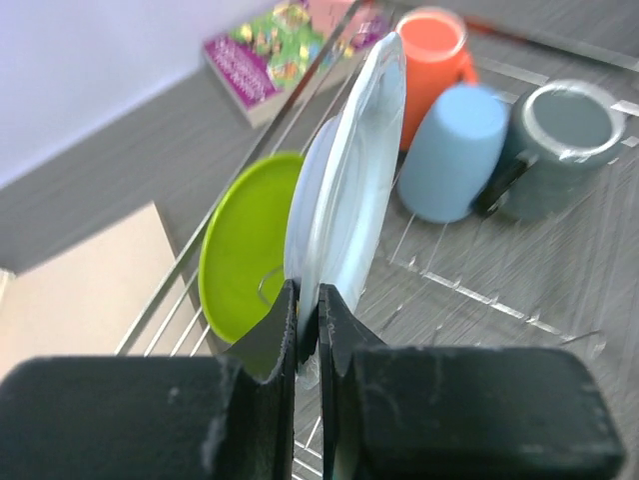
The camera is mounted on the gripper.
Which side of centre would the light blue cup appear on in a copy of this photo wrongly mirrored left-to-right twice, left or right?
1. left 2. right
2. right

Was the camera aimed too far left to have the light blue cup centred?
1. yes 2. no
1. yes

